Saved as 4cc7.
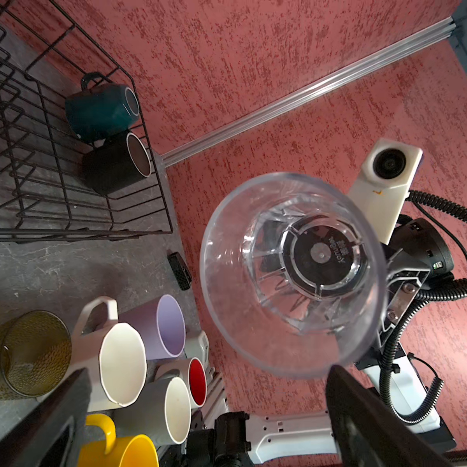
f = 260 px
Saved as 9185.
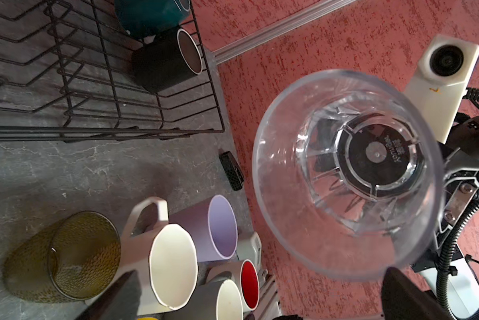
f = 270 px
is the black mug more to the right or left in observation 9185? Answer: left
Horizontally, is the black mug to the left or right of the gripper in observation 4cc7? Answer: left
